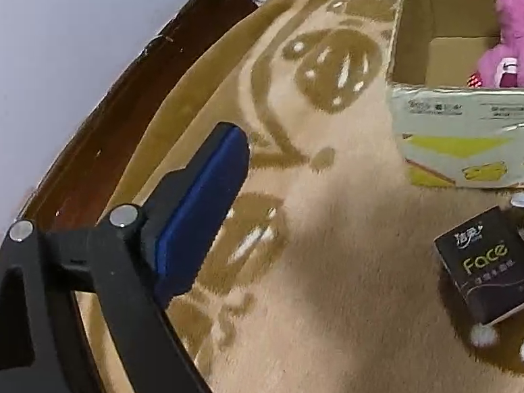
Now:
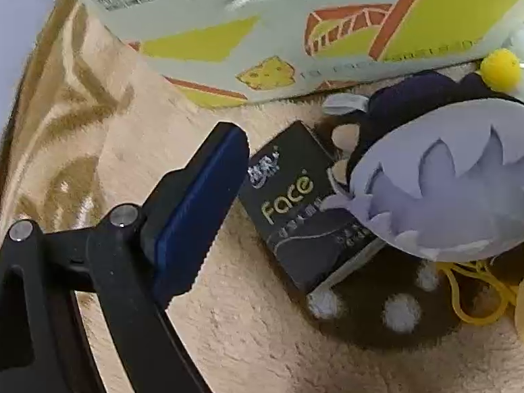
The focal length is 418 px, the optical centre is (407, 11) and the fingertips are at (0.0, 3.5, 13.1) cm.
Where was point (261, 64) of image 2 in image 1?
[487, 164]
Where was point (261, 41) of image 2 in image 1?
[501, 152]
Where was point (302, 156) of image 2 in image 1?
[499, 230]
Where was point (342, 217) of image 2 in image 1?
out of view
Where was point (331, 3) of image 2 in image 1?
out of view
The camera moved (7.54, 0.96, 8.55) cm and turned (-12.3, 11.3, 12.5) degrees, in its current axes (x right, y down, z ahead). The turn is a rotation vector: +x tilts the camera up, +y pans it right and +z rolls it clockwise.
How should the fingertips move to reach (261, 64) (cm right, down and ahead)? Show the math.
In image 1: (487, 164)
Lens distortion: too large to triangulate
Estimated depth ≈ 16.9 cm
Right of the camera ≈ -6.2 cm
Down from the camera ≈ 2.3 cm
Offset = (right, down, depth) − fingertips = (-6.2, 2.3, 16.9) − (0.0, 3.5, 13.1) = (-6.2, -1.2, 3.8) cm
Between the fingers? no
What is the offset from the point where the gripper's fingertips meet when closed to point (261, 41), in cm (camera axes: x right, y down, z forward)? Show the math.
In image 1: (501, 152)
Lens distortion: too large to triangulate
Estimated depth ≈ 15.5 cm
Right of the camera ≈ -5.7 cm
Down from the camera ≈ 1.2 cm
Offset = (right, down, depth) − fingertips = (-5.7, 1.2, 15.5) − (0.0, 3.5, 13.1) = (-5.7, -2.3, 2.4) cm
Between the fingers? no
